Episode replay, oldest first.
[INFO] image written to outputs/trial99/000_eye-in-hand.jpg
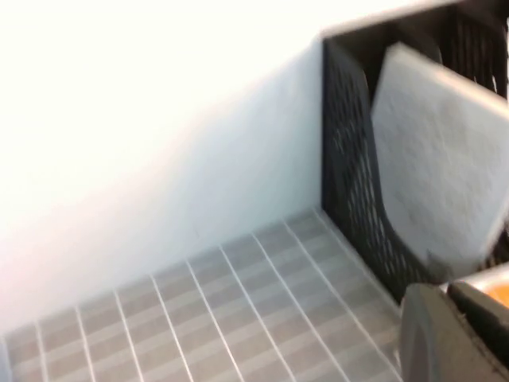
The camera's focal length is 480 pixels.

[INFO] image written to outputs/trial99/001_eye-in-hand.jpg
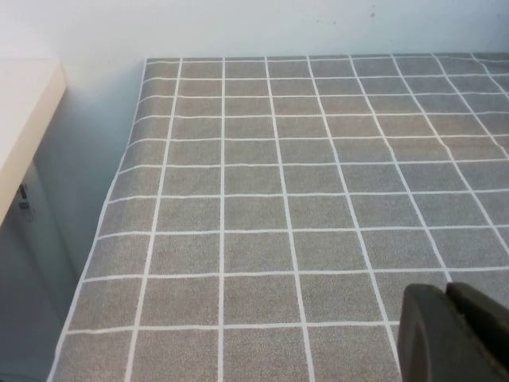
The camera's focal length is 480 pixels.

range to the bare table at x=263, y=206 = 36.2 cm
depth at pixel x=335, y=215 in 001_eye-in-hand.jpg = 35.9 cm
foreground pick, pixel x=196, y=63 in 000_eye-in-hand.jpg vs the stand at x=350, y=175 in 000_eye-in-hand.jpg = Pixel x=196, y=63 in 000_eye-in-hand.jpg
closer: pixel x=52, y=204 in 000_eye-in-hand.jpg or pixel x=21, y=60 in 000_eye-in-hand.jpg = Pixel x=21, y=60 in 000_eye-in-hand.jpg
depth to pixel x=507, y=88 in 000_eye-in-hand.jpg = 57.0 cm
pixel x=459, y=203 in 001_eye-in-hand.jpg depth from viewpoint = 37.3 cm
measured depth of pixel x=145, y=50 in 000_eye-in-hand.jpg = 44.4 cm
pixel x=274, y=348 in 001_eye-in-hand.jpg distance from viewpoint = 27.3 cm
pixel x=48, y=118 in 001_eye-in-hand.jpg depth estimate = 50.3 cm
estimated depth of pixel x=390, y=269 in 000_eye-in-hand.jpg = 57.2 cm
